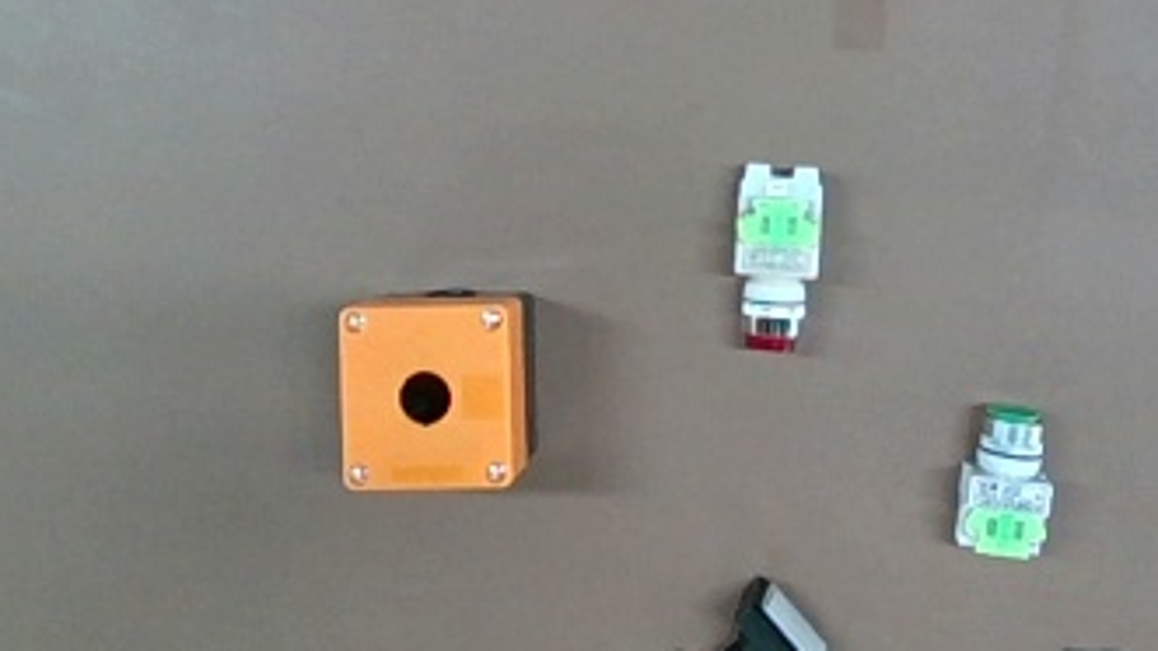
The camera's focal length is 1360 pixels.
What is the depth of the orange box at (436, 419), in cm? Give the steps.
Real size: about 8.0 cm
Opposite edges: (433, 295), (439, 488)
Apparent size = sqrt((439 - 433)^2 + (488 - 295)^2) = 193 px
Depth = focal length * real size / apparent size = 1360 * 8.0 / 193 = 56.4 cm
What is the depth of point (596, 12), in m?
0.622
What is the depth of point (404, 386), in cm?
56.5
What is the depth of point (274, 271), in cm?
62.4
